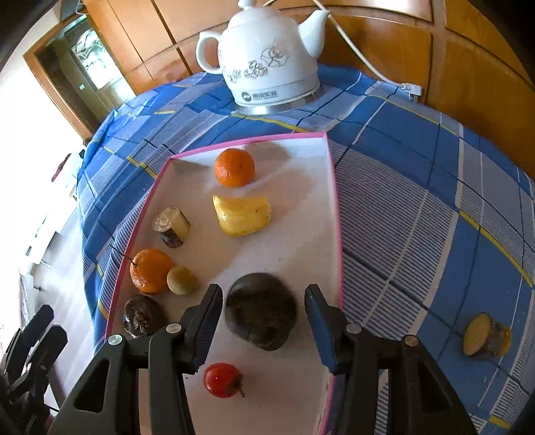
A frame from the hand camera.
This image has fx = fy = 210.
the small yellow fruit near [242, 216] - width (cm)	3.0
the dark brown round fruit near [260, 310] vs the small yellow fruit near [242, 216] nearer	dark brown round fruit
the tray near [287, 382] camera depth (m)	0.112
